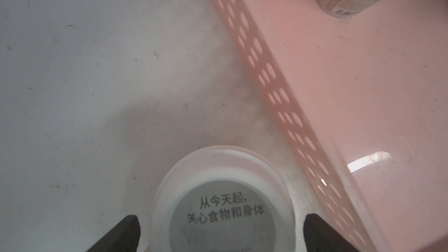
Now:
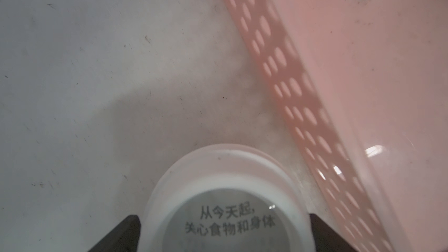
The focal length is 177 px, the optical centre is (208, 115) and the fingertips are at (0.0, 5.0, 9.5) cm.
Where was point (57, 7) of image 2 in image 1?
[78, 28]
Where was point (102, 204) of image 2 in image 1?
[112, 204]
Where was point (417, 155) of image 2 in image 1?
[399, 155]
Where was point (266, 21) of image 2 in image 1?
[257, 41]
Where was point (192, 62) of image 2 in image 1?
[196, 74]
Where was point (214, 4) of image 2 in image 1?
[214, 24]
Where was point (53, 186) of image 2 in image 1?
[69, 187]
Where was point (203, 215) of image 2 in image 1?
[202, 205]
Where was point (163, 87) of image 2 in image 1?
[170, 96]
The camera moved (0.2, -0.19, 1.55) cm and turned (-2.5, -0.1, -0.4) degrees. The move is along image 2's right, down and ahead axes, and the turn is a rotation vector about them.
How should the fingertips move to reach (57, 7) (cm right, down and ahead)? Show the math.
Match in image 1: (78, 28)
Lens distortion: small
Without the rotation = (78, 28) rotated by (2.5, 0.1, 0.4) degrees = (76, 17)
Disparity in x = 76 - 57 = 19 px
Pixels from centre = 76 - 208 = -132 px
Depth = (focal length * move right - pixels from centre * move ahead) / disparity = (177 * 0.2 - (-132) * 1.55) / 19 = (35.4 - (-204.6)) / 19 = 240 / 19 = 12.6 cm
Right of the camera ≈ -10.8 cm
Down from the camera ≈ -7.2 cm
Offset = (right, down, depth) - fingertips = (-10.8, -7.2, 12.6) - (0.0, 5.0, 9.5) = (-10.8, -12.2, 3.1) cm
Between the fingers? no
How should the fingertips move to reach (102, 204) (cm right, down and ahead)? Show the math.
Match in image 1: (112, 204)
Lens distortion: small
Without the rotation = (112, 204) rotated by (2.5, 0.1, 0.4) degrees = (114, 194)
Disparity in x = 114 - 102 = 12 px
Pixels from centre = 114 - 208 = -94 px
Depth = (focal length * move right - pixels from centre * move ahead) / disparity = (177 * 0.2 - (-94) * 1.55) / 12 = (35.4 - (-145.7)) / 12 = 181.1 / 12 = 15.1 cm
Right of the camera ≈ -9.2 cm
Down from the camera ≈ 7.2 cm
Offset = (right, down, depth) - fingertips = (-9.2, 7.2, 15.1) - (0.0, 5.0, 9.5) = (-9.2, 2.2, 5.6) cm
Between the fingers? no
